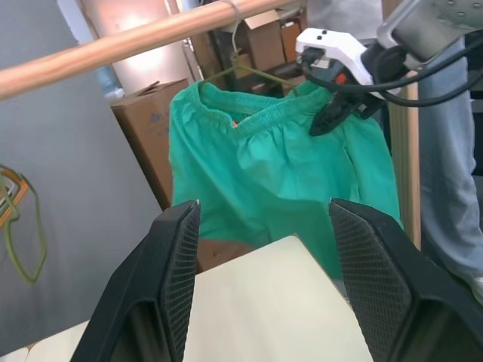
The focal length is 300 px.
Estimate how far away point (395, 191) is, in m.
0.377
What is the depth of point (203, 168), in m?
0.432
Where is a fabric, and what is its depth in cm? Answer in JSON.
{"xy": [264, 179], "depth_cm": 39.7}
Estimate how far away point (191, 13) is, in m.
0.342
